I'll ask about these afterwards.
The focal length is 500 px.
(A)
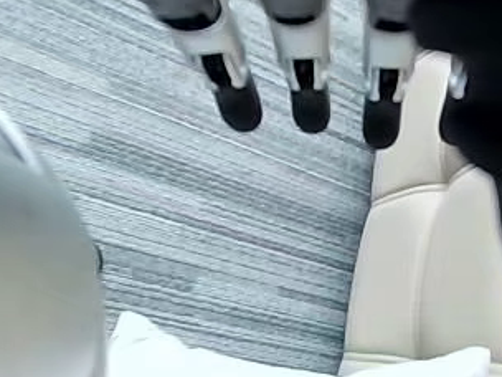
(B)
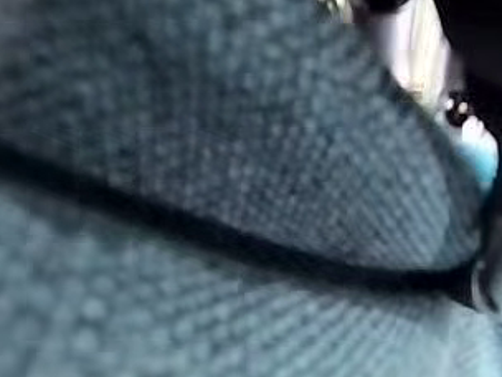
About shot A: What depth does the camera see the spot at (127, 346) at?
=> 49.0 centimeters
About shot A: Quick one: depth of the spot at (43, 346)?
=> 13.3 centimeters
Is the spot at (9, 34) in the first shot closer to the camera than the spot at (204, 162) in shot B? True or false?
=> False
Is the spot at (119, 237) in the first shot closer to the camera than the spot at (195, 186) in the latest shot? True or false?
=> False
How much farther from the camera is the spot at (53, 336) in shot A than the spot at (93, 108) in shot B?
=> 7.8 centimeters
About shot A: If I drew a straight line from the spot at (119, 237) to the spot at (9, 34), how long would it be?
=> 21.9 centimeters
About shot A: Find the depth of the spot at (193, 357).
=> 43.7 centimeters
